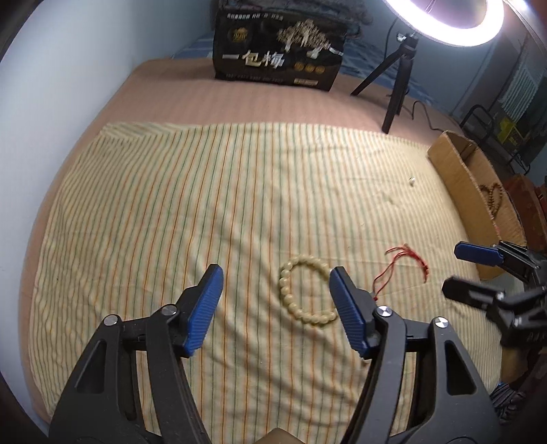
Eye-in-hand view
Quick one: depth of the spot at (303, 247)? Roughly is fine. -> Approximately 193 mm
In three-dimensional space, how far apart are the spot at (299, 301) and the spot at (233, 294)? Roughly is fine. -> Approximately 56 mm
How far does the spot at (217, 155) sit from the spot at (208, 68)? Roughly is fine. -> Approximately 295 mm
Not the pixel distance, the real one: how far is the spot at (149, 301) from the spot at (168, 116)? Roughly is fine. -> Approximately 256 mm
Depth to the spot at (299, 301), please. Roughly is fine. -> Approximately 168 mm
